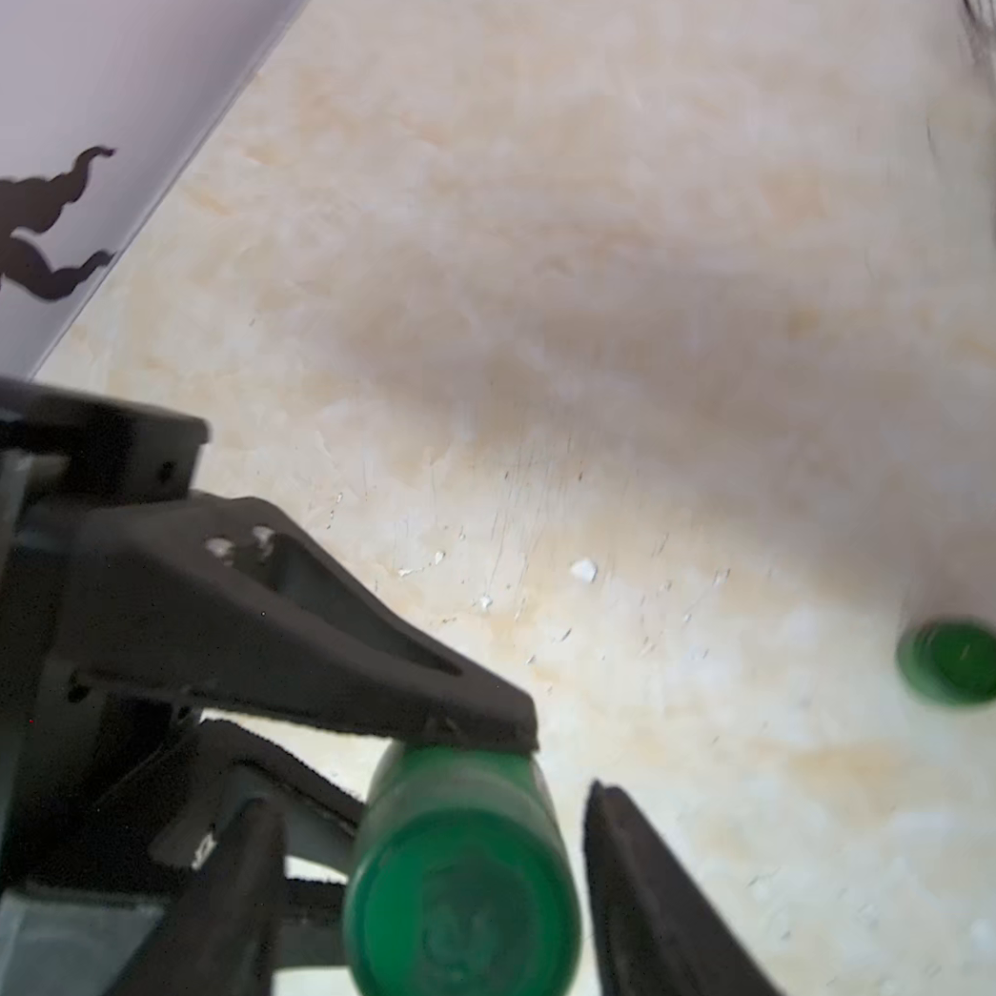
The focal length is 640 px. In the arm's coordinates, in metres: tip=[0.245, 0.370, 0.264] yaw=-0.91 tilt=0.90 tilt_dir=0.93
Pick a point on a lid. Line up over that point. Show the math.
Lid: at (458, 933)
Where the gripper would land: (434, 828)
Offset right in the picture ~ 0.005 m
Offset up in the picture ~ -0.011 m
Picture right, in the arm's axes = (cos(yaw), sin(yaw)) = (cos(-0.91), sin(-0.91)) = (0.614, -0.790)
Picture up, in the arm's axes = (-sin(yaw), cos(yaw)) = (0.790, 0.614)
Move = offset right * picture right + offset up * picture up = 0.005 * (0.614, -0.790) + (-0.011) * (0.790, 0.614) = (-0.006, -0.011) m
Goal = tip + move = (0.245, 0.370) + (-0.006, -0.011) = (0.239, 0.359) m
Distance to move = sqrt((-0.006)**2 + (-0.011)**2) = 0.013 m
Already lined up (within 0.02 m)? 0.013 < 0.02, so yes
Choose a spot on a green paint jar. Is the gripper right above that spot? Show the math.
Green paint jar: at (449, 778)
Where the gripper would land: (434, 828)
Offset right in the picture ~ 0.004 m
Offset up in the picture ~ 0.006 m
Picture right, in the arm's axes = (cos(yaw), sin(yaw)) = (cos(-0.91), sin(-0.91)) = (0.614, -0.790)
Picture up, in the arm's axes = (-sin(yaw), cos(yaw)) = (0.790, 0.614)
Move = offset right * picture right + offset up * picture up = 0.004 * (0.614, -0.790) + 0.006 * (0.790, 0.614) = (0.007, 0.001) m
Goal = tip + move = (0.245, 0.370) + (0.007, 0.001) = (0.252, 0.371) m
Distance to move = sqrt(0.007**2 + 0.001**2) = 0.007 m
Lined up (within 0.02 m)? 0.007 < 0.02, so yes
